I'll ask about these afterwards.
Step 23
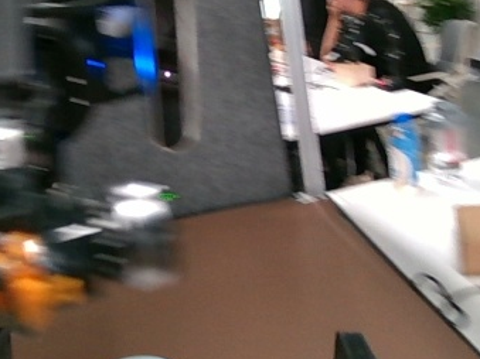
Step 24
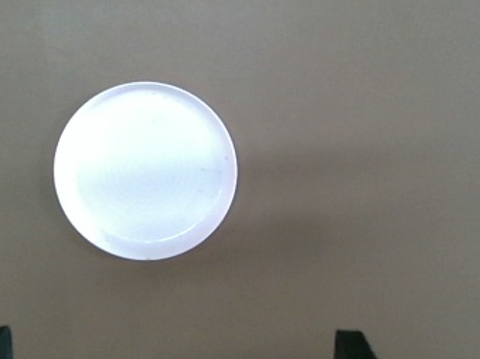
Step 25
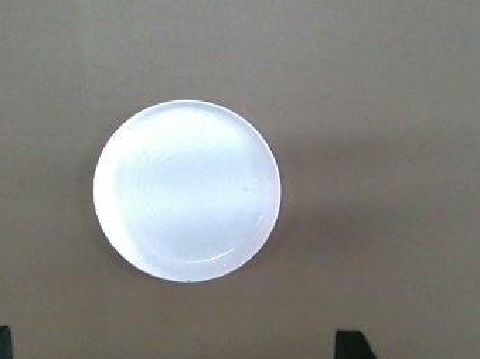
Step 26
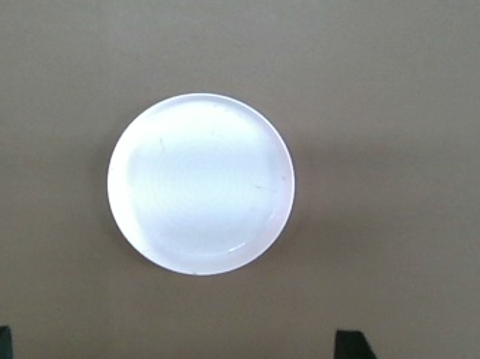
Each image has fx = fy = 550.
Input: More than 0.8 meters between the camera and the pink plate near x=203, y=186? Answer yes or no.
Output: No
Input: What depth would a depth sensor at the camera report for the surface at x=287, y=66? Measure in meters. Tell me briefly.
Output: I'd estimate 0.54 meters.
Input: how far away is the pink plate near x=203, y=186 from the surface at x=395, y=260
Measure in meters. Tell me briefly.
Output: My estimate is 0.22 meters.
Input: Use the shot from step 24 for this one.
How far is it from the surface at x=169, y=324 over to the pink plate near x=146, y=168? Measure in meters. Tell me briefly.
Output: Looks like 0.18 meters.
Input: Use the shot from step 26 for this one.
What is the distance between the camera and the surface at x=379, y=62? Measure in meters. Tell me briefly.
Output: I'd estimate 0.54 meters.
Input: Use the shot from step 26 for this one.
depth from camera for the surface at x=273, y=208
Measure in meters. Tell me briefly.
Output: Somewhere near 0.56 meters.
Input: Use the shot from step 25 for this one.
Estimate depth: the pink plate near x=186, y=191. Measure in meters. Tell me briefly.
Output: The camera is 0.56 meters from the pink plate near x=186, y=191.
